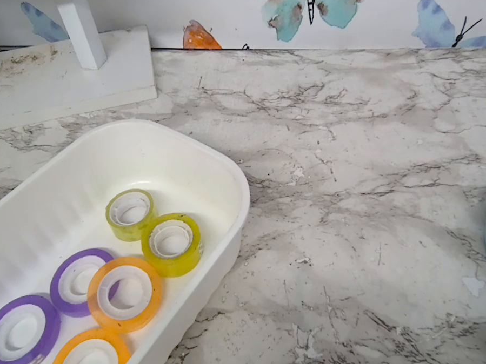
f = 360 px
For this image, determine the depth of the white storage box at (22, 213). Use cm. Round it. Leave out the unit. 27
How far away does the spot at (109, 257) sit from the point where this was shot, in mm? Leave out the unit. 287
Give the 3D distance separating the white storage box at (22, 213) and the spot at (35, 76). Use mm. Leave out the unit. 242
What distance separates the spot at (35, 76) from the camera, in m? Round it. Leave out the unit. 0.45
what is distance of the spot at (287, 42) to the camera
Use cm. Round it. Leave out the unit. 51
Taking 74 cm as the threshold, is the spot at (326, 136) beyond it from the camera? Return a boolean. False
